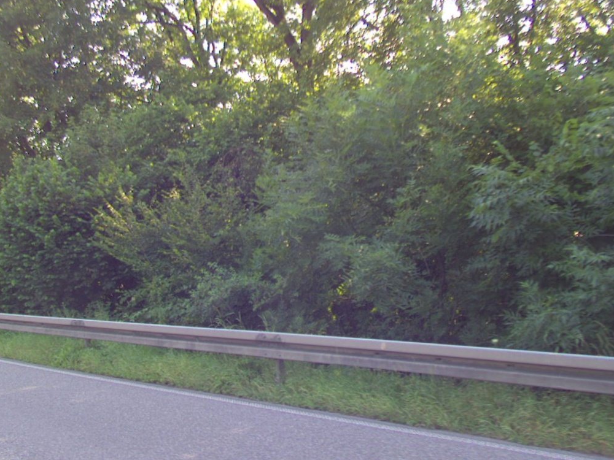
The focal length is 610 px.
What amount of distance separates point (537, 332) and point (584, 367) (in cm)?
83

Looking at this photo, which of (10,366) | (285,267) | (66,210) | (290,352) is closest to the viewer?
(290,352)

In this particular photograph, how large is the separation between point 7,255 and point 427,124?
33.0ft

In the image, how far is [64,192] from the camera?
1381 cm

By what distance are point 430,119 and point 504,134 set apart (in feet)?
3.24

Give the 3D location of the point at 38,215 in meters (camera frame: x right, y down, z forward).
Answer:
(-6.48, -0.36, 14.15)

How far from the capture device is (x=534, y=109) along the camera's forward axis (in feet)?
30.9

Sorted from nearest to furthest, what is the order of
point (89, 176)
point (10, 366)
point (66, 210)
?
point (10, 366)
point (66, 210)
point (89, 176)

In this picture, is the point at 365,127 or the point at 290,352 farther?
the point at 365,127

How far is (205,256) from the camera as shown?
13.3m

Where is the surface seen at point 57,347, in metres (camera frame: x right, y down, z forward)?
(-4.36, 1.99, 10.16)

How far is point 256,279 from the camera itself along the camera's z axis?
10.7 meters

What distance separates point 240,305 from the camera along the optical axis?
33.7ft

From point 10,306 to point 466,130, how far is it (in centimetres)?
1167

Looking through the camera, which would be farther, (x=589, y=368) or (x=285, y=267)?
(x=285, y=267)

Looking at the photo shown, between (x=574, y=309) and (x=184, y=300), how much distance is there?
752cm

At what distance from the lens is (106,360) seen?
29.6 ft

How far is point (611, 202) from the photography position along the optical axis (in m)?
6.88

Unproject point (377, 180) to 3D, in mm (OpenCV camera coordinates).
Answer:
(1039, -727, 9570)

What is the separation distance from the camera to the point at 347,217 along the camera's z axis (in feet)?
31.6

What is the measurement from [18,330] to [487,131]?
8503 millimetres

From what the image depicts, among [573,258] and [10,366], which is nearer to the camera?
[573,258]

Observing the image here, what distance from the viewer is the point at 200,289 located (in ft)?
38.3
